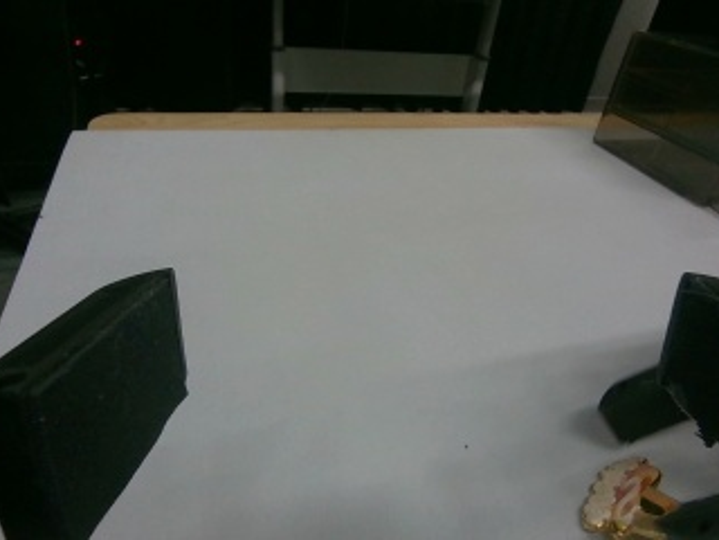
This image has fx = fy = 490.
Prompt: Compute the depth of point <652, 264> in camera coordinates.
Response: 30.0 centimetres, roughly.

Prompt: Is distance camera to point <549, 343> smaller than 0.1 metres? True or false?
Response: false

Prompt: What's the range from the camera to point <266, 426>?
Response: About 18.4 centimetres.

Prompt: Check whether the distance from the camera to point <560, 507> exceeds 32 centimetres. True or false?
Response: false

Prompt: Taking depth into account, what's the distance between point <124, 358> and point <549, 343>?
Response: Roughly 20.7 centimetres in a straight line.

